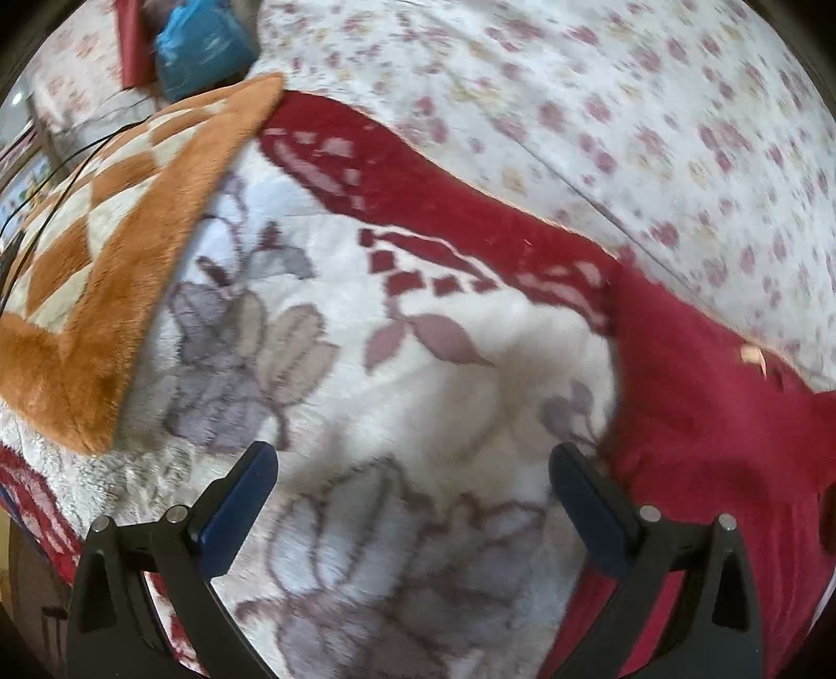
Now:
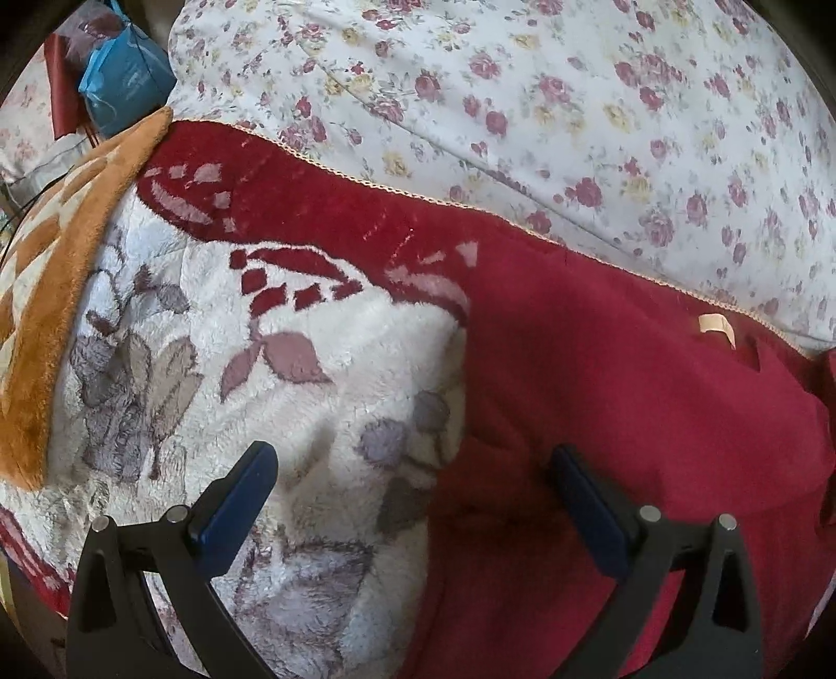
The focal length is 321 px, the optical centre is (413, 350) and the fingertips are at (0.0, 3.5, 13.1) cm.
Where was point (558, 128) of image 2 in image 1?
[652, 176]
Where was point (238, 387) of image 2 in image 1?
[385, 361]
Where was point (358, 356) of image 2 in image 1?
[513, 346]
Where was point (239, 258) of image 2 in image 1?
[368, 237]
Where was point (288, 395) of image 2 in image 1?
[449, 373]
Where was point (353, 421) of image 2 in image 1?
[515, 403]
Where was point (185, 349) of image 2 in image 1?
[310, 316]
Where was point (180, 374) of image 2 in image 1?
[307, 341]
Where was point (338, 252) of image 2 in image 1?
[467, 250]
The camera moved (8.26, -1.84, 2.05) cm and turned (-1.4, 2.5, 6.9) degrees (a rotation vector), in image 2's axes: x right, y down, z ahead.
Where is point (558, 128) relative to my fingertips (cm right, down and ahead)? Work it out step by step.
Same point in image 1: (652, 176)
Lens distortion: too large to triangulate
Depth ≈ 19.8 cm
Right of the camera ≈ 12.0 cm
Down from the camera ≈ -18.3 cm
From the fingertips = (right, down, depth) − fingertips = (12.0, -18.3, 19.8) − (0.0, 3.5, 13.1) = (12.0, -21.8, 6.7) cm
Would the fingertips close on that exact spot? no
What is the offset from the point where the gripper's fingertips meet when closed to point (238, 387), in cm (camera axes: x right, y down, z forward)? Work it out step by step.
Same point in image 1: (385, 361)
Lens distortion: too large to triangulate
Depth ≈ 17.2 cm
Right of the camera ≈ -10.6 cm
Down from the camera ≈ 2.3 cm
From the fingertips = (right, down, depth) − fingertips = (-10.6, 2.3, 17.2) − (0.0, 3.5, 13.1) = (-10.6, -1.2, 4.1) cm
Would the fingertips close on that exact spot? no
